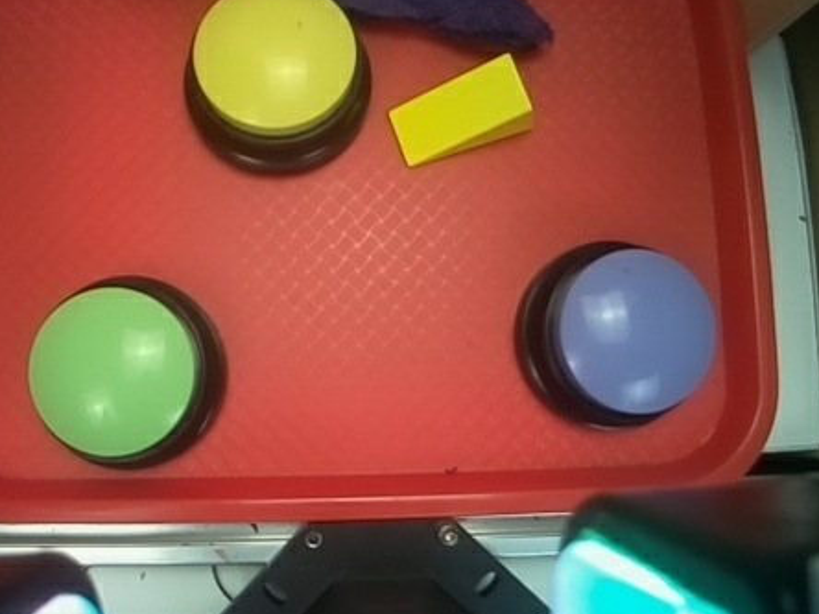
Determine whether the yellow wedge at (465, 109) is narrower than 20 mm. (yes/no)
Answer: No.
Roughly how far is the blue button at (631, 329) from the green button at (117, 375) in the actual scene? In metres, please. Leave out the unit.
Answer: 0.212
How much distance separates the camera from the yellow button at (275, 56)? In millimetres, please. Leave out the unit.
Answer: 251
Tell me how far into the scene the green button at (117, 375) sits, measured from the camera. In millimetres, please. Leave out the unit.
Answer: 243
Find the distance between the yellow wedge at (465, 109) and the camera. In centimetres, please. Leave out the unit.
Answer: 27.9
